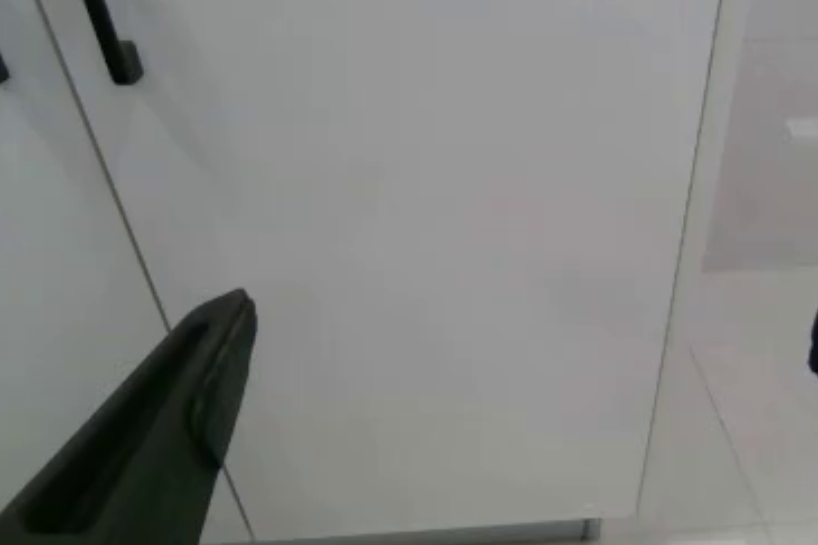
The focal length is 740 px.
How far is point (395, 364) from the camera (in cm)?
58.2
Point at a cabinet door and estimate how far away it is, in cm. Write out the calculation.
Pixel: (424, 196)
Endpoints: (135, 233), (677, 233)
Size in the image = 677 - 135 = 542 px
Actual size: about 37.1 cm
Distance from the camera = focal length * actual size / size in the image = 740 * 37.1 / 542 = 50.7 cm
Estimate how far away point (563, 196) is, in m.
0.489
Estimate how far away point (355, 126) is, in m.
0.452
